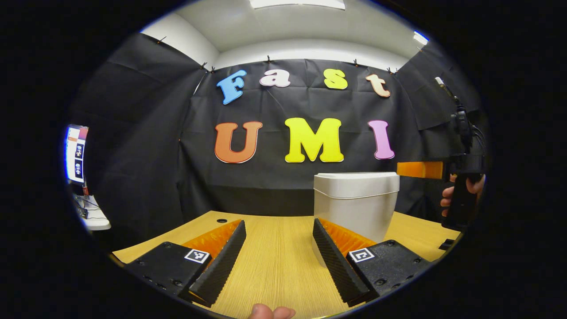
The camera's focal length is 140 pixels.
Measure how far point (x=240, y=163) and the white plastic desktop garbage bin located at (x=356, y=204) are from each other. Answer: 655 mm
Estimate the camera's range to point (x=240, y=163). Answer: 759 mm
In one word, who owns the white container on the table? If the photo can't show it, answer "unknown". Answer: Unknown
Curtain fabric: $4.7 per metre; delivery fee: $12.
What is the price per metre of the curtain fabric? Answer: The curtain fabric costs $4.7 per metre.
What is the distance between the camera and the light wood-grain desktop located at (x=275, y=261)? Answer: 299 mm
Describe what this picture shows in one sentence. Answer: A fisheye view shows a gripper's two black and orange jaws over a light wooden table with a white container on it, in front of a black curtain with colorful letters.
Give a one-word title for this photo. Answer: Workspace
